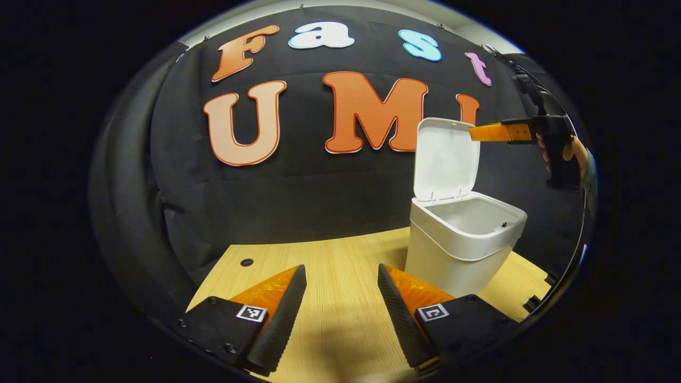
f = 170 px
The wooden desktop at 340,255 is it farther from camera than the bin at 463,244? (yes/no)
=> Yes
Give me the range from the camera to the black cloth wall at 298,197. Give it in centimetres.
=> 55.6
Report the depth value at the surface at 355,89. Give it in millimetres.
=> 418
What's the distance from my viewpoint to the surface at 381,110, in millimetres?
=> 457
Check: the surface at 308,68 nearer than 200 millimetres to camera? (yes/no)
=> No
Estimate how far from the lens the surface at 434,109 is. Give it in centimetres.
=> 46.9
